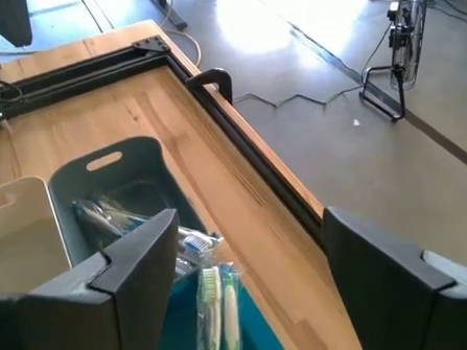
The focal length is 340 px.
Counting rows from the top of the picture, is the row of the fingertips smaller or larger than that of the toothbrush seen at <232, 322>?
smaller
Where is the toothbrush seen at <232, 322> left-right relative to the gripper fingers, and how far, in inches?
left: 0.1
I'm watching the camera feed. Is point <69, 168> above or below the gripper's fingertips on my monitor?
above
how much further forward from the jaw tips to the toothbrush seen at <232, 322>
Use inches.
5.8
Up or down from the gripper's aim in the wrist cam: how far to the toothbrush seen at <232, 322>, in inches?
down: 7.7
